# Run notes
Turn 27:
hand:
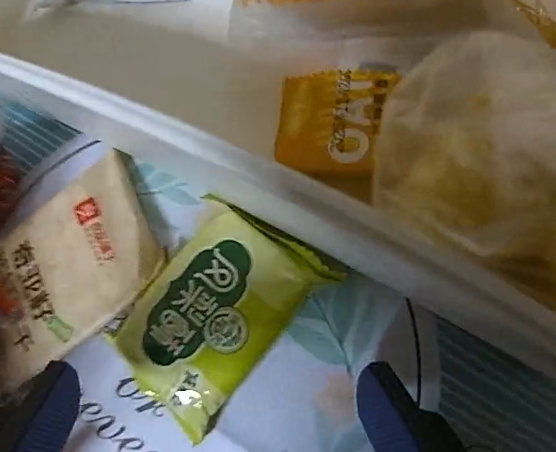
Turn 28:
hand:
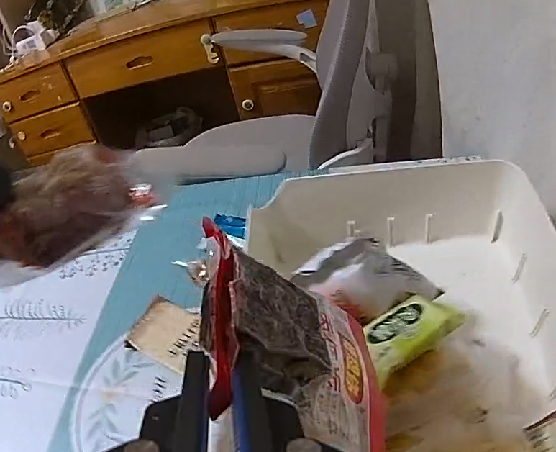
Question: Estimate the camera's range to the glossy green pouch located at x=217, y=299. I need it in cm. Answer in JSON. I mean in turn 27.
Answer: {"result_cm": 13.7}

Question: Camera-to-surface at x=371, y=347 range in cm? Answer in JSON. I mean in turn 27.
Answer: {"result_cm": 14.1}

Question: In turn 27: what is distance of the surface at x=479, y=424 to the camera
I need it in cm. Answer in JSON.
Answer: {"result_cm": 12.9}

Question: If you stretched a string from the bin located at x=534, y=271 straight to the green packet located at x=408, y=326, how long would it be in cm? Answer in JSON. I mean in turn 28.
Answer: {"result_cm": 14.9}

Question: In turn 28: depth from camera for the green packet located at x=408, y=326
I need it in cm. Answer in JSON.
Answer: {"result_cm": 26.8}

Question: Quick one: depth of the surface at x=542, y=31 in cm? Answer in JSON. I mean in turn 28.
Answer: {"result_cm": 30.3}

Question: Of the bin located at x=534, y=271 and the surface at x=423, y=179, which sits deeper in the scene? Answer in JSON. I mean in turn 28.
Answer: {"result": "surface at x=423, y=179"}

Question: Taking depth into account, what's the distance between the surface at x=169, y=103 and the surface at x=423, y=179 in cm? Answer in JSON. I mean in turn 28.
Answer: {"result_cm": 156.6}

